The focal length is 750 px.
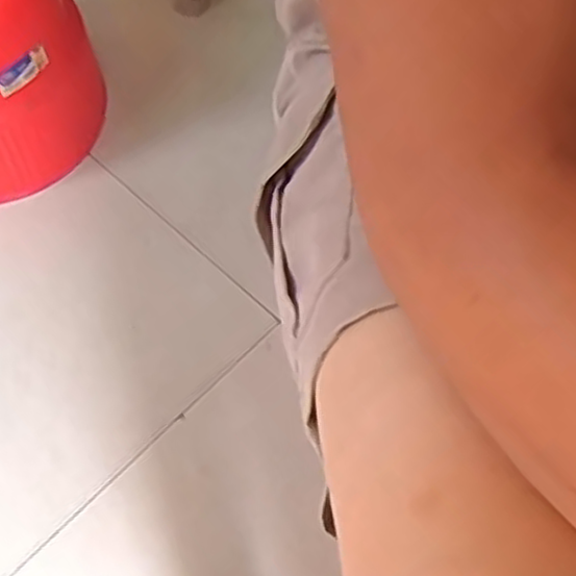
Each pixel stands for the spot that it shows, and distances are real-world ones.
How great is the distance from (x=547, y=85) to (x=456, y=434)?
0.332ft

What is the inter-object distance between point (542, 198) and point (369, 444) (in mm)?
96

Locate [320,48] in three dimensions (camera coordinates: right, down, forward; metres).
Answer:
(0.018, -0.137, 0.437)

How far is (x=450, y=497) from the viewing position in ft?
0.698

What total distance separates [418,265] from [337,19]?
0.229 ft

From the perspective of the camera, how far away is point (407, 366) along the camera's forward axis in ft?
0.803

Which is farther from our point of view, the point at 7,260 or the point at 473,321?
the point at 7,260

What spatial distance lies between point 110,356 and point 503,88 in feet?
2.041

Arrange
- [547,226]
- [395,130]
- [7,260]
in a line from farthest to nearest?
[7,260]
[395,130]
[547,226]

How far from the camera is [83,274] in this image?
0.771 m

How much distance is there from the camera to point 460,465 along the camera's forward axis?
8.58 inches

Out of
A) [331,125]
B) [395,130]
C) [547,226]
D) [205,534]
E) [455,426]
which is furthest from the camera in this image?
[205,534]

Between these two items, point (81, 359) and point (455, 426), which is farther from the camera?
point (81, 359)

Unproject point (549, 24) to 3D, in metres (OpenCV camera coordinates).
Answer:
(0.061, -0.061, 0.180)

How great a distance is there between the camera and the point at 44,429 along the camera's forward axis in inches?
27.87

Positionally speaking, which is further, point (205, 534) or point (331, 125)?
point (205, 534)

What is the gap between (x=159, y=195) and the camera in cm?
80.6

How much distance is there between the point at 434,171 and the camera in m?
0.197

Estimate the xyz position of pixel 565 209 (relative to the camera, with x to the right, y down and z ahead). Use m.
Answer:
(0.066, -0.019, 0.183)

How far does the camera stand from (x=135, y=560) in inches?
25.91

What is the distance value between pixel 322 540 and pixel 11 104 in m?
0.505

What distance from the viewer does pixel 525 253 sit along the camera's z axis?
0.183 metres

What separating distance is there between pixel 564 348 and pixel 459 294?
3.0 cm
